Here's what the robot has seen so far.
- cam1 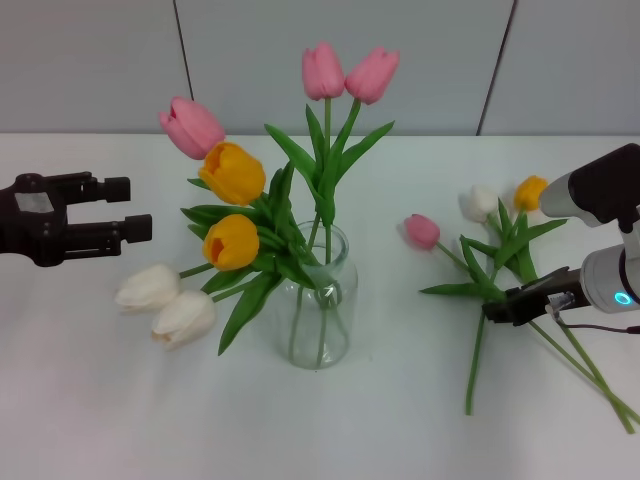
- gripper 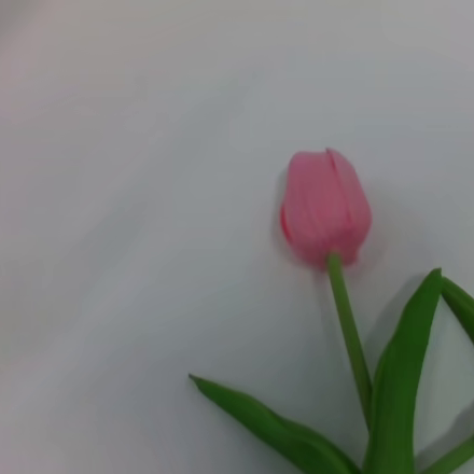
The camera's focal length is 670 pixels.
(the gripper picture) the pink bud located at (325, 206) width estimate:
3.2 centimetres
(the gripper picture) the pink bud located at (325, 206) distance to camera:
24.0 centimetres
